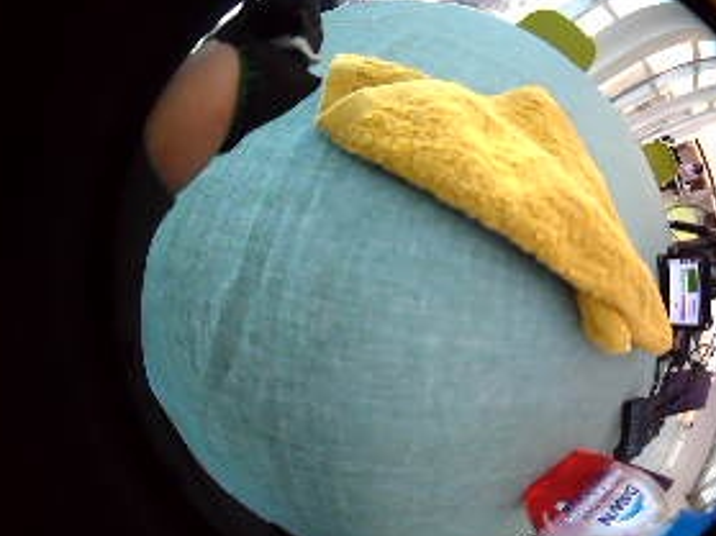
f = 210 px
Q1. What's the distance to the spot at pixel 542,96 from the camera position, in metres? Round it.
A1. 0.08 metres

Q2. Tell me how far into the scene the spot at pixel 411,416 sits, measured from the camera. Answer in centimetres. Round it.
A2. 9 centimetres

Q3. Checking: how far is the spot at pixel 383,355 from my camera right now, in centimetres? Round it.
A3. 9 centimetres

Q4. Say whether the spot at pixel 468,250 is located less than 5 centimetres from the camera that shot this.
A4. no

